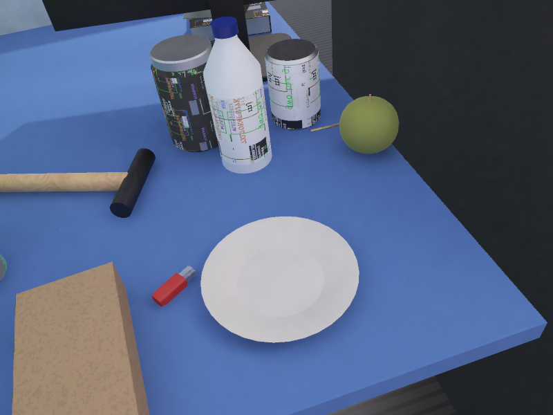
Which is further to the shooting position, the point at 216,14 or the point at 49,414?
the point at 216,14

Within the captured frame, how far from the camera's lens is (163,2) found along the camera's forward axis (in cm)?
78.7

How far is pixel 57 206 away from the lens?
2.061 ft

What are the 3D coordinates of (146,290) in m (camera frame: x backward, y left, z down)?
(-0.512, 0.139, 0.089)

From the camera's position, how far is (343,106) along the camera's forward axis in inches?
29.04

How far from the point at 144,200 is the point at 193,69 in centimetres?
17.9

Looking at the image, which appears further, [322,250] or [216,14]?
[216,14]

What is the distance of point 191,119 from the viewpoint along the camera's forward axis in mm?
641

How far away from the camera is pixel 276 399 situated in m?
0.411

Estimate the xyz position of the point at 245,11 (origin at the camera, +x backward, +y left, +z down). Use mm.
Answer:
(-961, 62, -395)

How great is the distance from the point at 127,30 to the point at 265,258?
2.470ft

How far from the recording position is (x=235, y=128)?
23.29 inches

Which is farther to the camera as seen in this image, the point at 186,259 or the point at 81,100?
the point at 81,100

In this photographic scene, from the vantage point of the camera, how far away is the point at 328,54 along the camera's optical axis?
2.777 meters

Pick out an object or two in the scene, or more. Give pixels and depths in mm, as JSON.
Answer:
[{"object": "hammer", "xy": [90, 182], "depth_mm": 625}, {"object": "jar", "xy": [184, 90], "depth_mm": 612}, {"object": "bottle", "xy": [237, 100], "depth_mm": 564}, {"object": "plate", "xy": [279, 279], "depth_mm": 500}]

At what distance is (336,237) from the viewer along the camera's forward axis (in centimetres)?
51.8

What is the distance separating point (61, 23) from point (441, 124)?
708 mm

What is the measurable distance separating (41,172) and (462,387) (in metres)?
1.051
